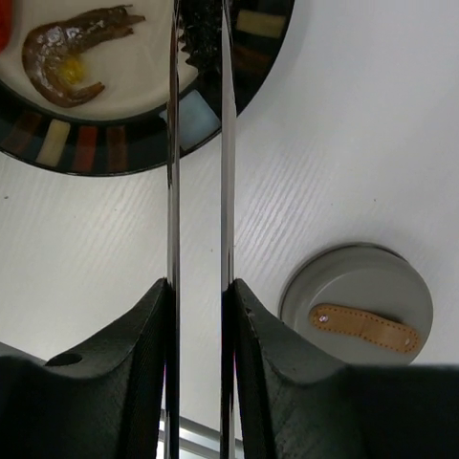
Operator: The orange-brown handle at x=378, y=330 remains still. In the picture, must the plate at x=112, y=134 travel down or up to get to it?
Robot: down
Operator: Pick the grey lid as your reference: is the plate at x=112, y=134 to the left or to the right in the frame?
Robot: left
Operator: The plate at x=112, y=134 is the destination. Which way should the orange-brown handle be pushed: left or right?
Robot: left
Operator: Is the orange-brown handle wider than 1.2 in across?
Robot: nope
Operator: To get to the grey lid, what vertical direction in the photo does the plate at x=112, y=134 need to move in?
Robot: down
